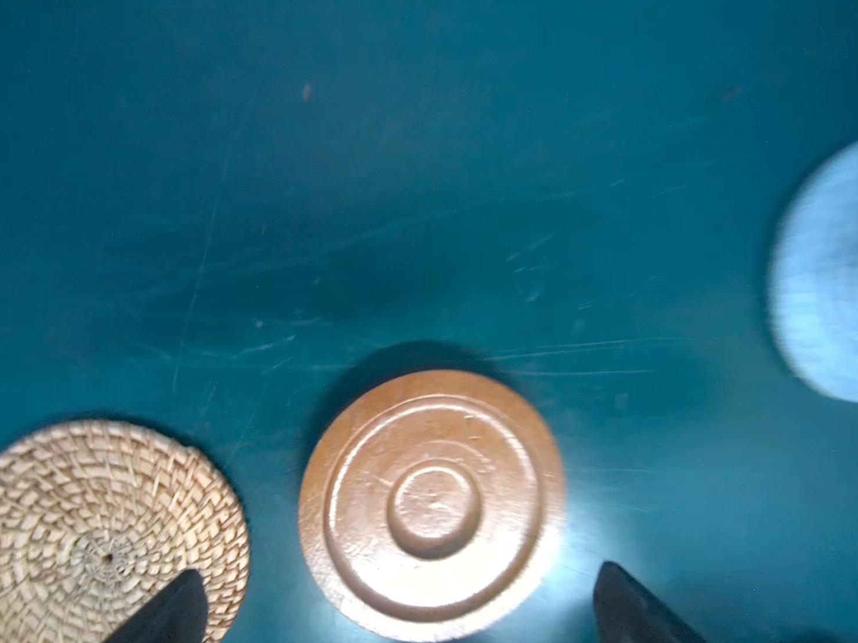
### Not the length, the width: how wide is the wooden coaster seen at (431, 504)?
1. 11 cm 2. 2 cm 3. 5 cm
1.

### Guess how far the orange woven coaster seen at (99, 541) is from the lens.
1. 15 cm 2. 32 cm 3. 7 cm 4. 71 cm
1.

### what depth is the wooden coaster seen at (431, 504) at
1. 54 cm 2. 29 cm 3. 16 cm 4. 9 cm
3.

